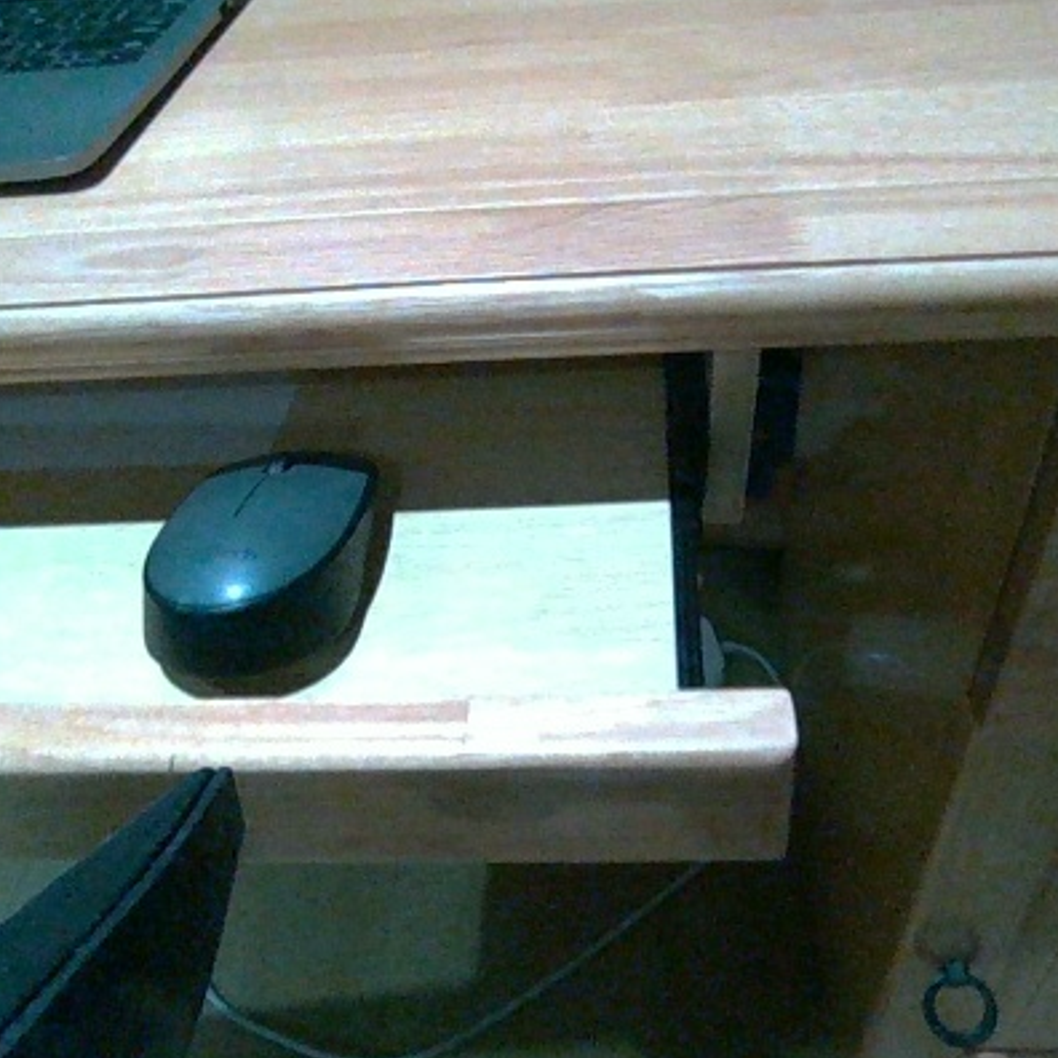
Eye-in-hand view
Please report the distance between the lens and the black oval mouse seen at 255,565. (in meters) 0.282 m
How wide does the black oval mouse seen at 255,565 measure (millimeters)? 59 mm
